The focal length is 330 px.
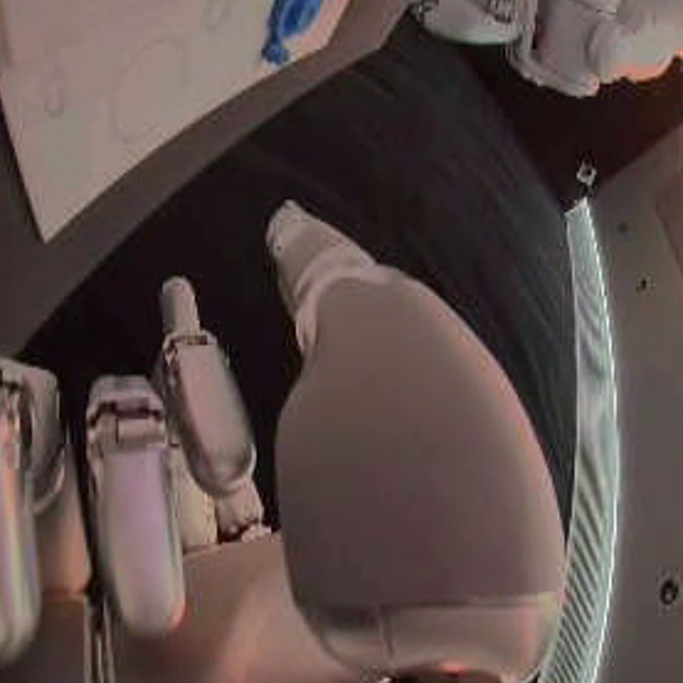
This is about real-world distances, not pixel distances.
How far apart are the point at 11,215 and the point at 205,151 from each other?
224 mm

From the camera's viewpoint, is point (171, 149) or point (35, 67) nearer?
point (35, 67)

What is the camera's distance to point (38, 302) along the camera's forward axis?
0.597 ft

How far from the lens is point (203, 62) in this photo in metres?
0.192

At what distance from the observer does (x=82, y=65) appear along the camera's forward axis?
102 millimetres

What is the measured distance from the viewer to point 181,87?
0.622 feet

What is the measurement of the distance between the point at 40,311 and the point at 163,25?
0.654ft

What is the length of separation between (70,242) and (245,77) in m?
0.196

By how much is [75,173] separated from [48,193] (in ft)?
0.065

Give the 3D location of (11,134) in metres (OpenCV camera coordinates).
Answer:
(-0.142, -0.077, 0.087)

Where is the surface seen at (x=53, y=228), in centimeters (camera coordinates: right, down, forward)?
(-17.8, -6.0, 15.1)

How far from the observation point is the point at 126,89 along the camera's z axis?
0.142 meters

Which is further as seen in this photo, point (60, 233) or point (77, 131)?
point (60, 233)

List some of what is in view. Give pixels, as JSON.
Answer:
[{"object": "empty palm", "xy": [183, 570]}]

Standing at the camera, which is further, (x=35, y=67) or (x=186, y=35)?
(x=186, y=35)

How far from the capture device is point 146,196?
256mm

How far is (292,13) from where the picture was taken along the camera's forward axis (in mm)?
230

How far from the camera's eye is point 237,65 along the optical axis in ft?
0.776
